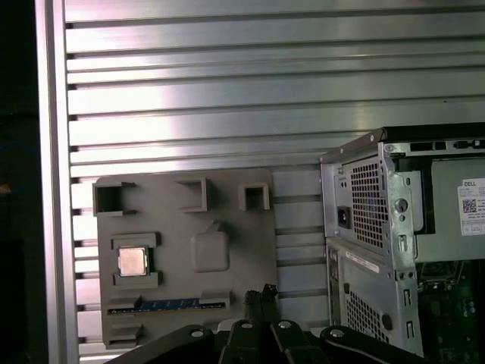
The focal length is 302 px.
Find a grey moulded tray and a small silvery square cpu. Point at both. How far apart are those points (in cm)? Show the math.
Grey moulded tray: at (170, 228), depth ~ 37.3 cm
Small silvery square cpu: at (133, 261), depth ~ 35.7 cm
Gap in the image plane ~ 5.6 cm
Depth gap = 37.3 - 35.7 = 1.6 cm
Straight-line distance = sqrt(gap in the image plane**2 + depth gap**2) = sqrt(5.6**2 + 1.6**2) = 5.8 cm
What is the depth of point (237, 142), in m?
0.39
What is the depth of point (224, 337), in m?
0.10
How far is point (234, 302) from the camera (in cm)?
37.1
